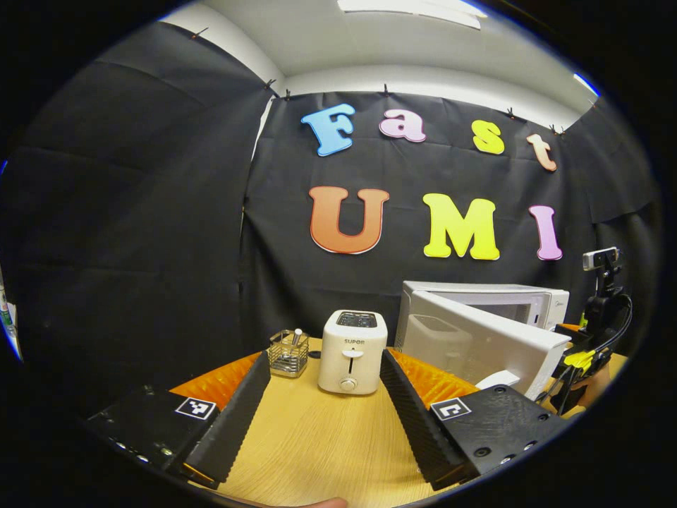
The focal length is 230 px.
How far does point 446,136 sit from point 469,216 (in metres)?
0.472

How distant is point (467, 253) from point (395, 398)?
2.858 feet

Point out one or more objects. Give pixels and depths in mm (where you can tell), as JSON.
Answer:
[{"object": "toaster", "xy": [352, 351], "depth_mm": 357}, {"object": "desk", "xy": [320, 444]}]

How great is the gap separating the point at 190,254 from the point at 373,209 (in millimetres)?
698

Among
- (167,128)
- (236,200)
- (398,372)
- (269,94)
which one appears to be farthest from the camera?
(269,94)

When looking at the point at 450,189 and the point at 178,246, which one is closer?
the point at 178,246

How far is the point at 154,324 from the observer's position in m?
0.490

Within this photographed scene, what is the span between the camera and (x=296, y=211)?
873 mm

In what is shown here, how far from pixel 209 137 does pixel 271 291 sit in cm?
73.7

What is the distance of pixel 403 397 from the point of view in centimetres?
9.0

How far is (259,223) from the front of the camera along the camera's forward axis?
0.846 meters

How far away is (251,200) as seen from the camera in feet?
2.808

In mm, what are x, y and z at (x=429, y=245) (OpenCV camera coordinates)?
(354, -37, 832)

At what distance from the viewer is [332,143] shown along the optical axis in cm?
92.5

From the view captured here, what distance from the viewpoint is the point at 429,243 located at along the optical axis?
0.834 m

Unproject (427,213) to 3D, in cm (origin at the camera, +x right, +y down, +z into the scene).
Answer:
(36.1, -18.7, 85.0)

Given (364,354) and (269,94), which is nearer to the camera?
(364,354)

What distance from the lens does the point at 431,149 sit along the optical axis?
0.878 meters
